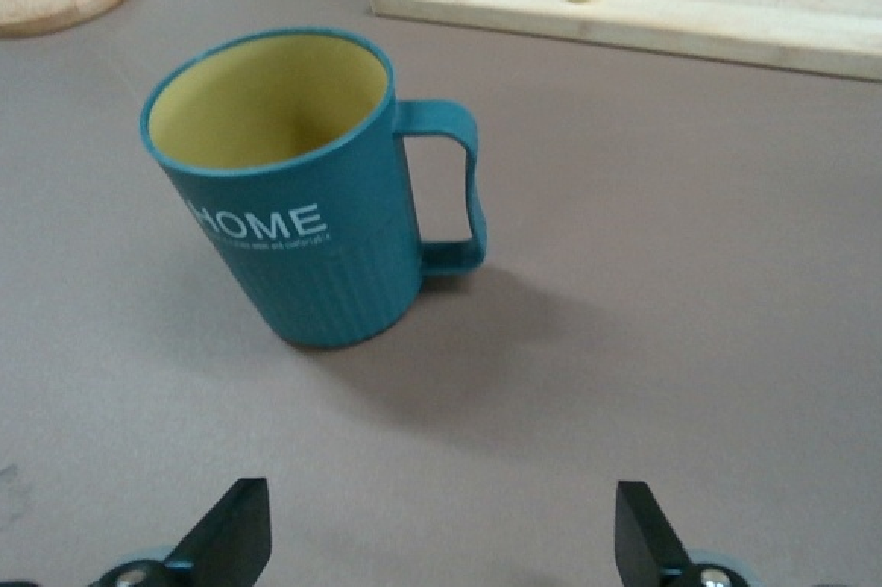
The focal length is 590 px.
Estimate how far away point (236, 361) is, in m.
0.24
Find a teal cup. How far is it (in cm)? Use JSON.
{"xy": [278, 131], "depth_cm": 24.2}
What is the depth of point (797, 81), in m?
0.33
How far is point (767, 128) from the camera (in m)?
0.31
